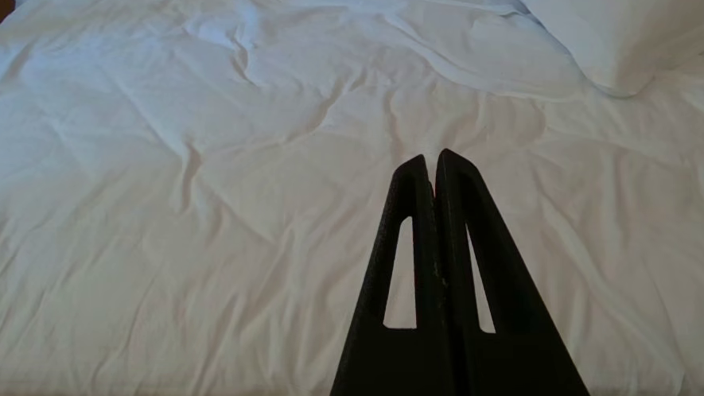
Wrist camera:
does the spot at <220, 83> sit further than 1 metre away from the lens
No.
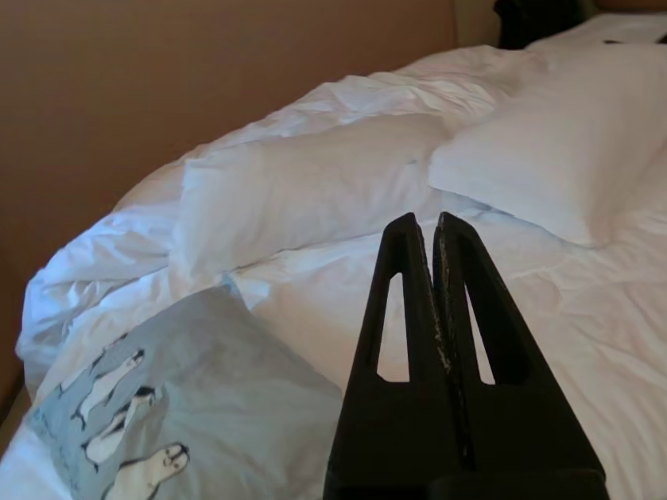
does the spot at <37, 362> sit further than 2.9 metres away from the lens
No.
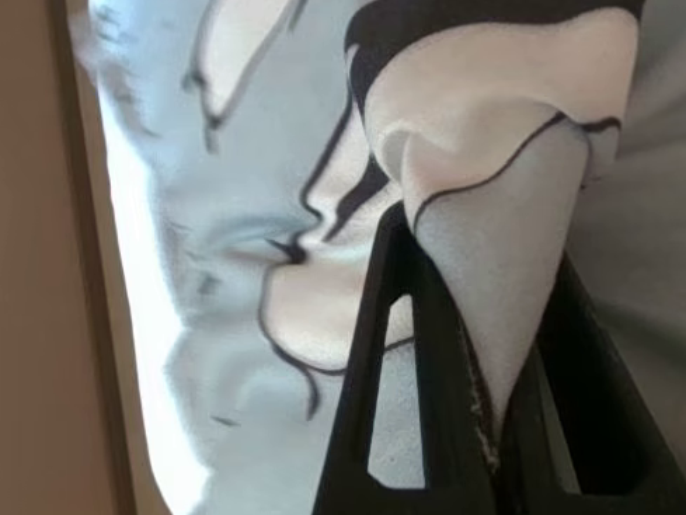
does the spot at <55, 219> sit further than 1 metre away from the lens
Yes.
